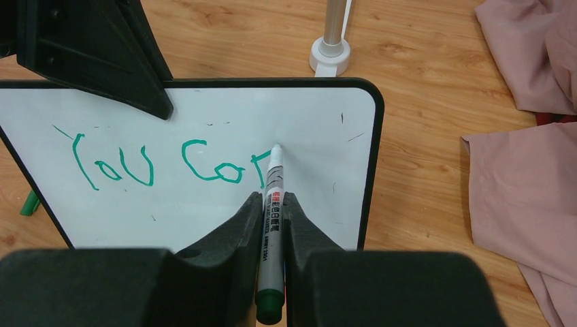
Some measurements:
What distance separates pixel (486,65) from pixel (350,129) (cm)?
It's about 35.7 centimeters.
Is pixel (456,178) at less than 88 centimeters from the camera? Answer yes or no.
Yes
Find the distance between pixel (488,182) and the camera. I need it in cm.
That's 34.1 centimeters.
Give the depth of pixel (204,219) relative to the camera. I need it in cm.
Close to 26.1 centimeters.
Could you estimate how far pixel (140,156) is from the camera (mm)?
Somewhere near 229 millimeters.
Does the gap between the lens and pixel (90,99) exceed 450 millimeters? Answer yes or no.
No
